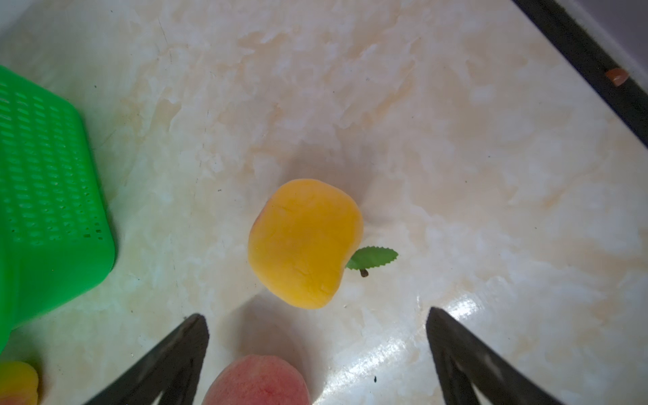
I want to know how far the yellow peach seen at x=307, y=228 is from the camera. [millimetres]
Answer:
Approx. 127 mm
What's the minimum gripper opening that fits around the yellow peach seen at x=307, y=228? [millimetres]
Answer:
Approx. 60 mm
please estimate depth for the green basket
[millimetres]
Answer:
Approx. 180 mm
